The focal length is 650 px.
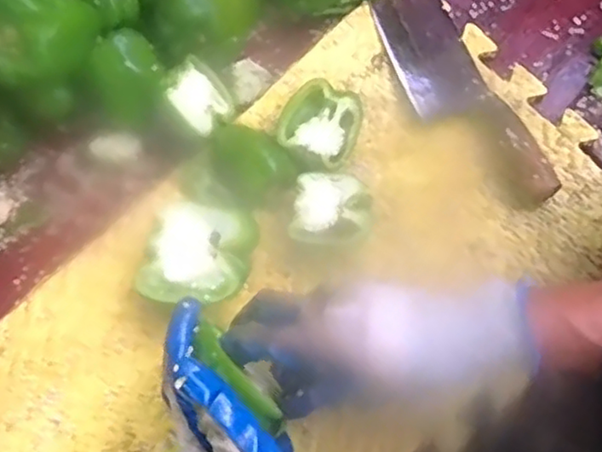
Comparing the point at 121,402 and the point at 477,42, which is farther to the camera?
the point at 477,42

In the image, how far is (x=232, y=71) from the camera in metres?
0.549

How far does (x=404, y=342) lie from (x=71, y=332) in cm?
28.6

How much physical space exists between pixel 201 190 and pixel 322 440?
0.213 meters

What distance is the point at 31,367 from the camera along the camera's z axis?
1.674 ft

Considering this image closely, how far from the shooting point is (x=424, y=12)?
558 mm

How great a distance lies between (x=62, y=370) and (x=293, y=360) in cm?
22.4

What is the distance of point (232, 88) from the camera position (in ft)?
1.816

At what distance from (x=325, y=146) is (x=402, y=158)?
68mm

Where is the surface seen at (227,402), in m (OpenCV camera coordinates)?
(-0.040, 0.098, 0.363)

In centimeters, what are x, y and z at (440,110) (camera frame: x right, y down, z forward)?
(11.3, -9.3, 51.9)

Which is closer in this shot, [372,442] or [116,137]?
[372,442]

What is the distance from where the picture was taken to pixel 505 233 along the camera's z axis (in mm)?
498

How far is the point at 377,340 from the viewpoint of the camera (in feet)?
1.174

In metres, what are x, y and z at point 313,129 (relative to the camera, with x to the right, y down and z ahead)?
(0.010, -0.076, 0.512)

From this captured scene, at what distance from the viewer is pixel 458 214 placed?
50.9 centimetres

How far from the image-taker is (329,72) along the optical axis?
0.543 meters

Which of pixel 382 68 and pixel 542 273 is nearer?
pixel 542 273

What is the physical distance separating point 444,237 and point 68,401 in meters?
0.313

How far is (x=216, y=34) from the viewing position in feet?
1.738

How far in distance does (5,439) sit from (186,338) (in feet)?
0.660
